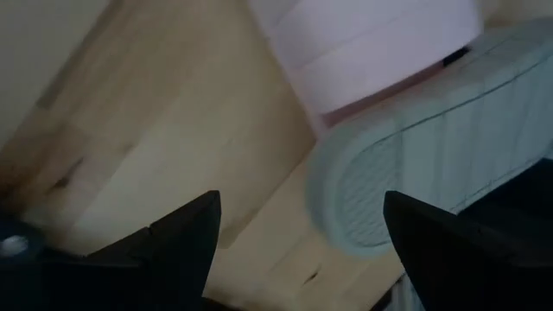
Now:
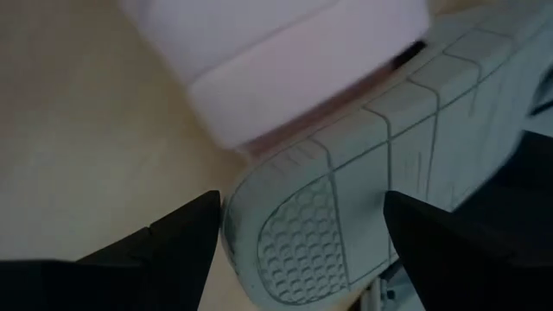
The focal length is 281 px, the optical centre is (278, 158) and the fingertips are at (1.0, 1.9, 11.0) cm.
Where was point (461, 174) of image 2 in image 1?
[497, 161]
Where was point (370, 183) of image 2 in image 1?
[427, 145]
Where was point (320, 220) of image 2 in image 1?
[388, 169]
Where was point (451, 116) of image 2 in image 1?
[492, 101]
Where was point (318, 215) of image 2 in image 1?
[387, 164]
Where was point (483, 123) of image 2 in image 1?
[517, 117]
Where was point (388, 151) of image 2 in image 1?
[442, 121]
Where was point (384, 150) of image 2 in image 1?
[439, 120]
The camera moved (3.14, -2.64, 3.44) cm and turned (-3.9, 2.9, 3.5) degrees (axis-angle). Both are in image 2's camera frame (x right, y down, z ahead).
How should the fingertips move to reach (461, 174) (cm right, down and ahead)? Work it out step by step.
Same point in image 1: (497, 161)
Lens distortion: small
With the camera's turn undone = (497, 161) rotated by (3.9, -2.9, -3.5) degrees = (475, 130)
Shift in y = 130 - 174 = -44 px
Pixels from centre = 130 - 158 = -28 px
Depth = (focal length × move down - pixels from centre × move ahead) / shift = (281 × (-2.64) - (-28) × 3.44) / (-44) = (-741.84 - (-96.32)) / (-44) = -645.52 / (-44) = 14.7 cm
Right of the camera = (x - centre x) × depth / focal length = (461 - 278) × 14.7 / 281 = 9.6 cm
Down from the camera = (y - centre y) × depth / focal length = (174 - 158) × 14.7 / 281 = 0.8 cm
Offset = (right, down, depth) - fingertips = (9.6, 0.8, 14.7) - (1.0, 1.9, 11.0) = (8.6, -1.1, 3.7) cm
Between the fingers? no
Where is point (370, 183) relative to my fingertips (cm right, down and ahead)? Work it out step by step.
Same point in image 1: (427, 145)
Lens distortion: small
With the camera's turn undone = (427, 145) rotated by (3.9, -2.9, -3.5) degrees = (409, 118)
Shift in y = 118 - 183 = -65 px
Pixels from centre = 118 - 158 = -40 px
Depth = (focal length × move down - pixels from centre × move ahead) / shift = (281 × (-2.64) - (-40) × 3.44) / (-65) = (-741.84 - (-137.6)) / (-65) = -604.24 / (-65) = 9.3 cm
Right of the camera = (x - centre x) × depth / focal length = (370 - 278) × 9.3 / 281 = 3.0 cm
Down from the camera = (y - centre y) × depth / focal length = (183 - 158) × 9.3 / 281 = 0.8 cm
Offset = (right, down, depth) - fingertips = (3.0, 0.8, 9.3) - (1.0, 1.9, 11.0) = (2.0, -1.1, -1.7) cm
Between the fingers? maybe
